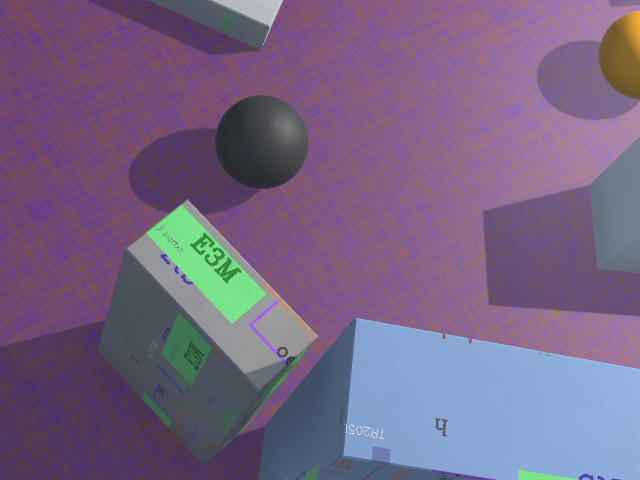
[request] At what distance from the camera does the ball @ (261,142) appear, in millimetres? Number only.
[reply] 733
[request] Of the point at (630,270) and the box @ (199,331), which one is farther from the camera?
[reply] point at (630,270)
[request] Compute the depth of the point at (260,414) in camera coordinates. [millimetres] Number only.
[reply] 728
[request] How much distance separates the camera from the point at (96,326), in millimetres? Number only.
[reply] 724
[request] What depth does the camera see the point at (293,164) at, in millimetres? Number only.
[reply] 747
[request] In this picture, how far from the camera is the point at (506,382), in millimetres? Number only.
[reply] 552
